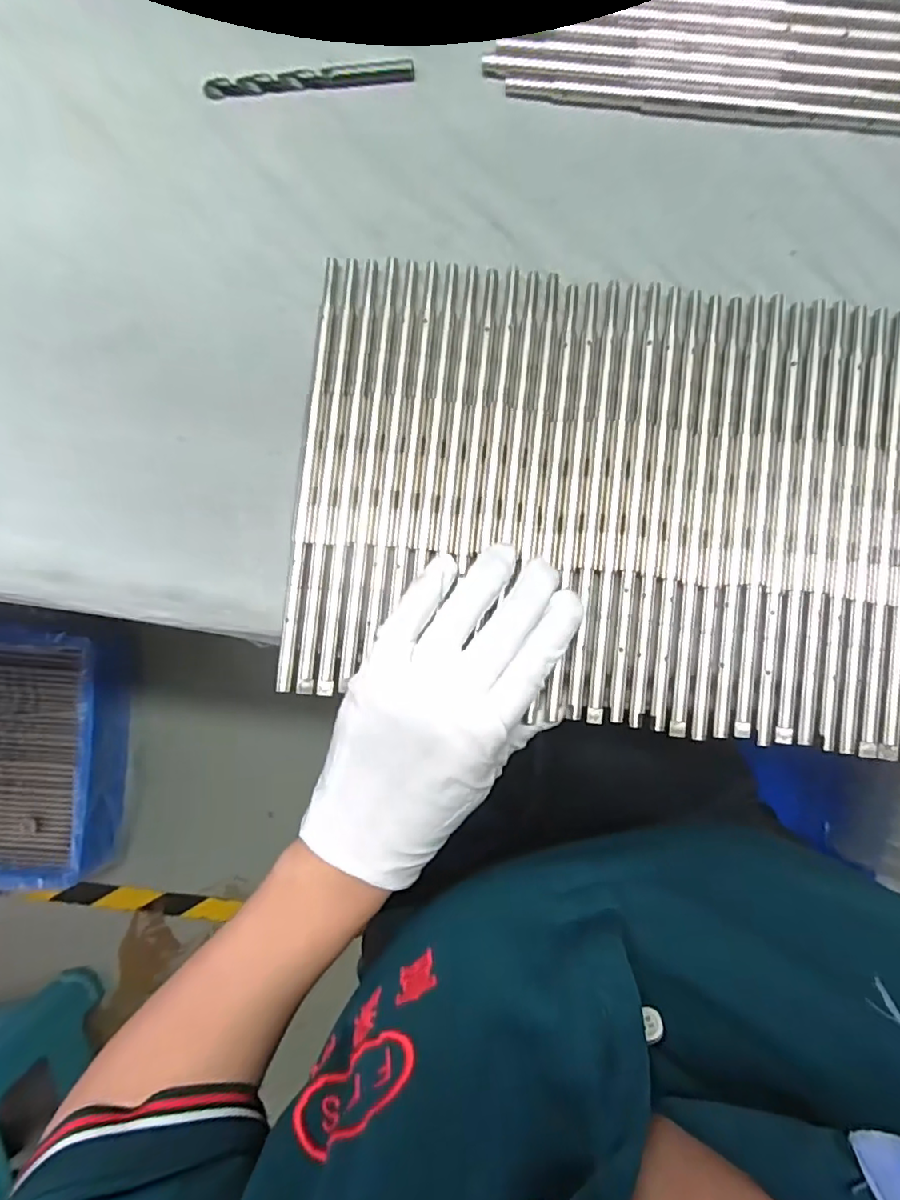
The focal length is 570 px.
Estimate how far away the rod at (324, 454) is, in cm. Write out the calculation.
Endpoints: (365, 266), (315, 696)
True size: about 20.9 cm
Apparent size = sqrt((365 - 315)^2 + (696 - 266)^2) = 433 px
Depth = focal length * true size / apparent size = 570 * 20.9 / 433 = 27.5 cm
